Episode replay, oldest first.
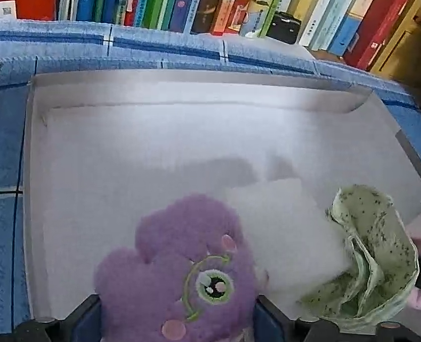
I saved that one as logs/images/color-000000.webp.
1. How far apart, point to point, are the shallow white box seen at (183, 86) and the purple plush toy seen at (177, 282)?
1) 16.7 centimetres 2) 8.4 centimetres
1)
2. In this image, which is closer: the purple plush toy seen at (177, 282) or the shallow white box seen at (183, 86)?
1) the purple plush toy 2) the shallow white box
1)
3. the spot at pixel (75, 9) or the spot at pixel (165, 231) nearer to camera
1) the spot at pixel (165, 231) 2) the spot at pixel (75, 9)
1)
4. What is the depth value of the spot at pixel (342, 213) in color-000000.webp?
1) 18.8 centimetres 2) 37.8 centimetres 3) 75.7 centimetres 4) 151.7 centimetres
1)
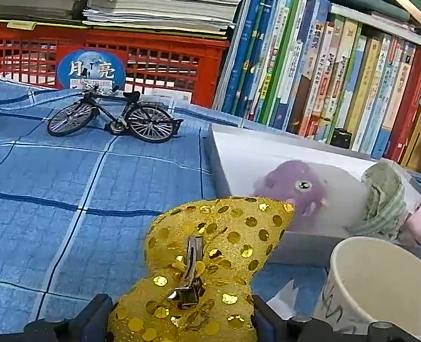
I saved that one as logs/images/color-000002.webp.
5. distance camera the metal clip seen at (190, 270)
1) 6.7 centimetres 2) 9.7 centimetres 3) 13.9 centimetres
3)
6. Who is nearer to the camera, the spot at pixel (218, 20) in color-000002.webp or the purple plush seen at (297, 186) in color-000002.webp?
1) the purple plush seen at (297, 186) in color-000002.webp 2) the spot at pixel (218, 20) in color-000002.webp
1)
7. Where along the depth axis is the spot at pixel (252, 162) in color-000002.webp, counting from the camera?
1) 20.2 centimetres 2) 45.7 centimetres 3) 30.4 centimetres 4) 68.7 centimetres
2)
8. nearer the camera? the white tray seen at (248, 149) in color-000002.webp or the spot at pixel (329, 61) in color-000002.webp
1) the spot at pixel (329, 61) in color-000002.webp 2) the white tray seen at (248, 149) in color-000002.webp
2)
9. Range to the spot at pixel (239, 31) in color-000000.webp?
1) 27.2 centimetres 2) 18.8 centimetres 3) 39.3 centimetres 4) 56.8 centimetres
3)
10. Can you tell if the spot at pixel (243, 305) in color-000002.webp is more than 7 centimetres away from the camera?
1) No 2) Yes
2)
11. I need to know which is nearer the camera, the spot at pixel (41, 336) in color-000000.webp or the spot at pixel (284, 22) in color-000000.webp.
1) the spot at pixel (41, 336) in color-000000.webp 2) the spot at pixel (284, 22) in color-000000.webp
1)
